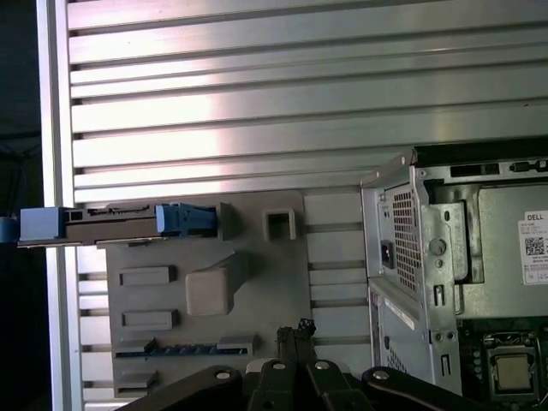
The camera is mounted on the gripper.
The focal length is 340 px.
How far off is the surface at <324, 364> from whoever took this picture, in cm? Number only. 11.6
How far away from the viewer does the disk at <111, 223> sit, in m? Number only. 0.216
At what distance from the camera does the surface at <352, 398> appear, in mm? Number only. 91
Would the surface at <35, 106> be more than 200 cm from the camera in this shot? no
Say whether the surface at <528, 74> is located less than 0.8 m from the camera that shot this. yes
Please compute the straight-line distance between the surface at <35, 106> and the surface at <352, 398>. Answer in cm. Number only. 158.2
